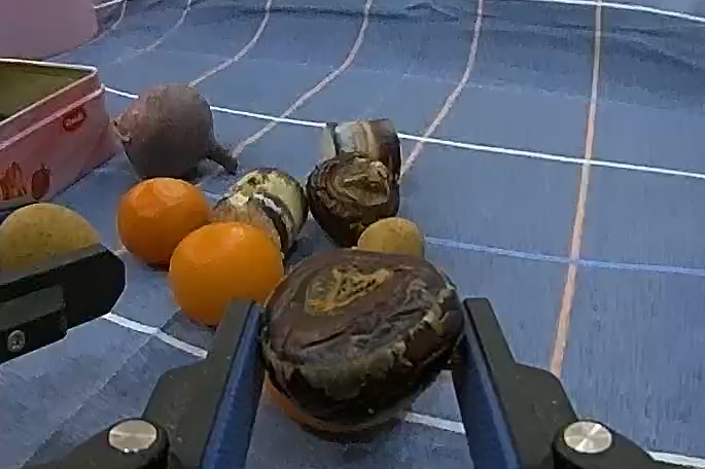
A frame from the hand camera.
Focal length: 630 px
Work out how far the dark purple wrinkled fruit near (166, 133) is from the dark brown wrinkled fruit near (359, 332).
8.4 inches
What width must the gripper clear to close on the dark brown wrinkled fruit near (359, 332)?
1.4 inches
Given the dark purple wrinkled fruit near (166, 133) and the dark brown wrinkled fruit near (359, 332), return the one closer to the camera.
the dark brown wrinkled fruit
